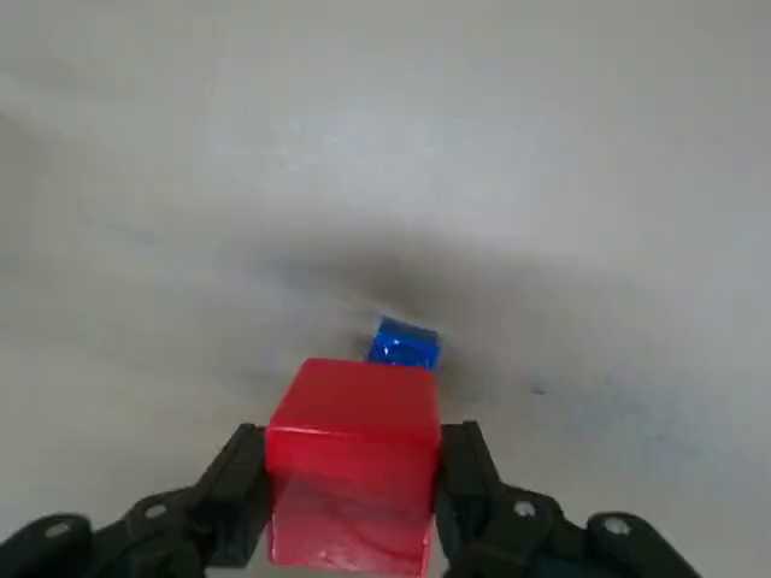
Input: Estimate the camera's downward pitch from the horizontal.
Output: Roughly 81 degrees
